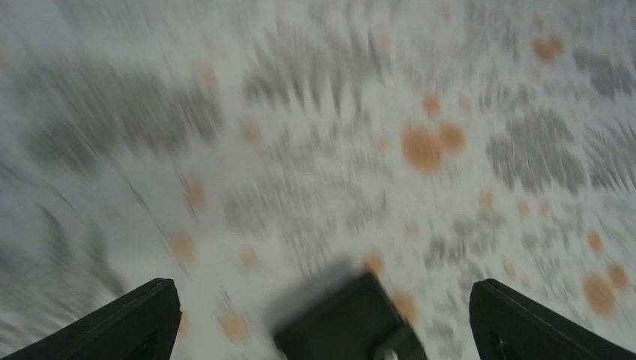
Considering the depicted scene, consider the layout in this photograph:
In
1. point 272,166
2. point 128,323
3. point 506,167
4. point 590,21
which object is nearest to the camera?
point 128,323

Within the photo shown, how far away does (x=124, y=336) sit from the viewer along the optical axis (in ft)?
0.23

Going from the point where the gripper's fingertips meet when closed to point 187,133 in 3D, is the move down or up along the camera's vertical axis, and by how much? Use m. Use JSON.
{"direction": "up", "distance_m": 0.066}

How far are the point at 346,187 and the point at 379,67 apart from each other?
0.434 feet

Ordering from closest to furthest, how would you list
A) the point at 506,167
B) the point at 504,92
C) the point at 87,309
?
the point at 87,309, the point at 506,167, the point at 504,92

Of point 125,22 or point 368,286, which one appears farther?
point 125,22

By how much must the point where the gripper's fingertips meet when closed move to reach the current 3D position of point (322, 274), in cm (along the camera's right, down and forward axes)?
(0.0, 3.2, 12.9)

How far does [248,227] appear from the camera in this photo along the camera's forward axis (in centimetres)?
21.9

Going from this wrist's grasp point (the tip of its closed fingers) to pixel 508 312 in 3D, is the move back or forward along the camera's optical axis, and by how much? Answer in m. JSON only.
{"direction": "back", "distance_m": 0.021}

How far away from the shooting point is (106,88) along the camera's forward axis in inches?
8.61

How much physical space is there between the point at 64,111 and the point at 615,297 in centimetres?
48.9

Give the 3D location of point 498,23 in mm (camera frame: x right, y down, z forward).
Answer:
(230, -199, 413)

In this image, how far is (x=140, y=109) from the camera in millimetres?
222

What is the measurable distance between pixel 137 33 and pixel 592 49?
0.59 meters

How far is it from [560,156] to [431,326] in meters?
0.26

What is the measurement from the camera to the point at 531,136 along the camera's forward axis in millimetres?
355

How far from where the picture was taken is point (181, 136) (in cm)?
22.5

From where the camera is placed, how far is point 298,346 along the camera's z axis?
0.19 meters

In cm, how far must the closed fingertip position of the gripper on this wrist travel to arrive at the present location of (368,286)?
12.5

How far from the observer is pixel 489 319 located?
0.08m

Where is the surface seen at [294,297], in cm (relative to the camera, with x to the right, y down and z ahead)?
(-1.6, 7.8, 21.3)

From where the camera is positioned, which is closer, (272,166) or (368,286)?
(368,286)

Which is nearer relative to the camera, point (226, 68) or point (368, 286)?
point (368, 286)

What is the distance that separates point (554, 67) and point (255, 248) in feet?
1.48

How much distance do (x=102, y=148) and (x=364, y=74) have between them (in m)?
0.22

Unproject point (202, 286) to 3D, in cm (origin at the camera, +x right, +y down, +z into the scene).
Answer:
(-7.1, 6.6, 19.7)

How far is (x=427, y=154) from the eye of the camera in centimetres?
29.5
